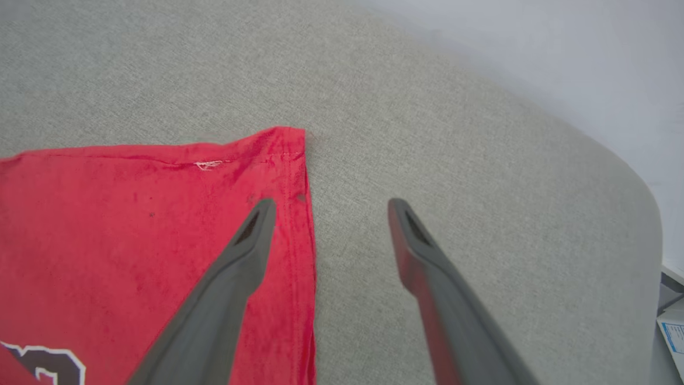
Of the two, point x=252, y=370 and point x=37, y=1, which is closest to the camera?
Looks like point x=252, y=370.
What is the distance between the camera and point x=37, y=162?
That's 19.6 cm.
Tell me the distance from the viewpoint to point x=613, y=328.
That's 26.2 cm.
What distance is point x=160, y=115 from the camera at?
Maybe 22.4 cm.
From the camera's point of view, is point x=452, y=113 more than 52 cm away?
no
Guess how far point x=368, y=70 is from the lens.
Roughly 28.2 cm.
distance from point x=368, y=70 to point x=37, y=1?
My estimate is 32.2 cm.
